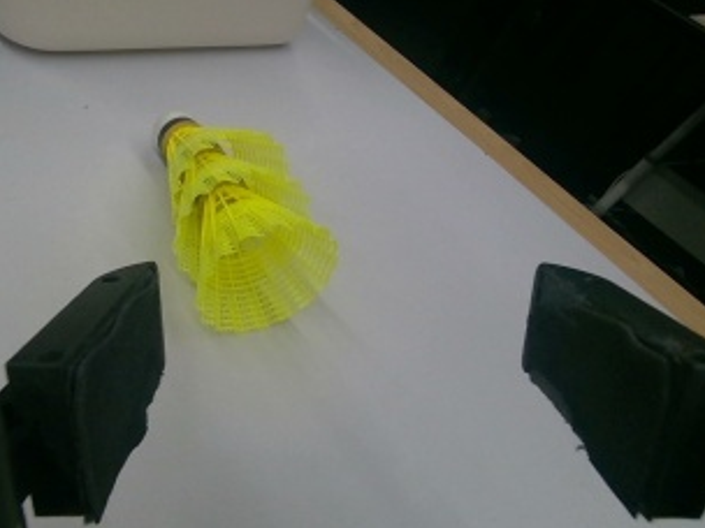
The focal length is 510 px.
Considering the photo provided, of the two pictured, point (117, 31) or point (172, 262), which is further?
point (117, 31)

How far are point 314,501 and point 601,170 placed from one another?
1.696m

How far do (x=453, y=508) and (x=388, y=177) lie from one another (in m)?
0.220

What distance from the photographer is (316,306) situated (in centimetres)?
25.5

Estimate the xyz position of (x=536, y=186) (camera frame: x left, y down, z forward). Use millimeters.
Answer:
(-171, -73, 492)

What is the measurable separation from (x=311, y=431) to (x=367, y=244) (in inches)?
5.02

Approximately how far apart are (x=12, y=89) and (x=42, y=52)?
0.150 feet

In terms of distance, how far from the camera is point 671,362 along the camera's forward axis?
0.224 ft

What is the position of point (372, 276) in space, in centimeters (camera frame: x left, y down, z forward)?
(-1.0, 0.7, 28.7)

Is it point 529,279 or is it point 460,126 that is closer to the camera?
point 529,279

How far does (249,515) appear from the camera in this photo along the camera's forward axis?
0.584 feet

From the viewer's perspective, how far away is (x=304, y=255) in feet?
0.755

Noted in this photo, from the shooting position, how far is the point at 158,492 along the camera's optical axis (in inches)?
6.68

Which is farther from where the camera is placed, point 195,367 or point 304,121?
point 304,121

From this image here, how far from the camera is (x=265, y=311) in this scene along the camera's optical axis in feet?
0.767

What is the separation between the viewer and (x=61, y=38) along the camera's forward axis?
28.7 centimetres

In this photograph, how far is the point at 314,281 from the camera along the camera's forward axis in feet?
0.768

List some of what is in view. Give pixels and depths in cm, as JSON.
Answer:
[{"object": "shuttlecock", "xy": [240, 228], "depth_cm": 19.7}]
